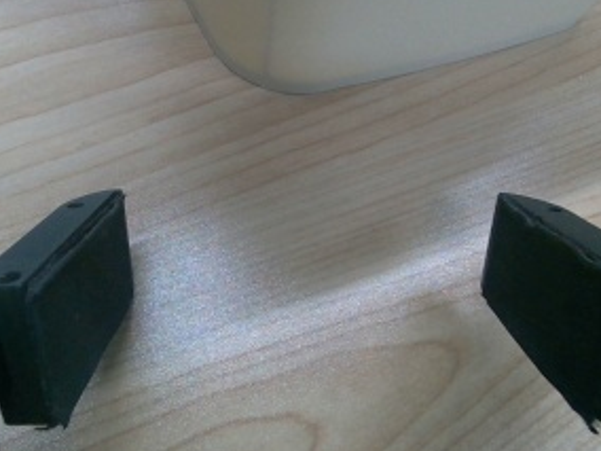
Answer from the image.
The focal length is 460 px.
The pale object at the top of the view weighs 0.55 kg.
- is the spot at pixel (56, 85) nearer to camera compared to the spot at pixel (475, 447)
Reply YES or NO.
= NO
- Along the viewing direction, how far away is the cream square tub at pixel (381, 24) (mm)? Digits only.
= 123
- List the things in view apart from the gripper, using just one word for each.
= Container, table
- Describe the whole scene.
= Two dark gripper jaws reach in from the left and right, with an open gap between them. Below them is a pale wood-grain surface with a soft shine. Part of a cream container with a rounded corner shows at the top edge.
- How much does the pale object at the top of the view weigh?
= It weighs 0.55 kg.
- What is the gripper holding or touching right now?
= Nothing, its jaws are empty.
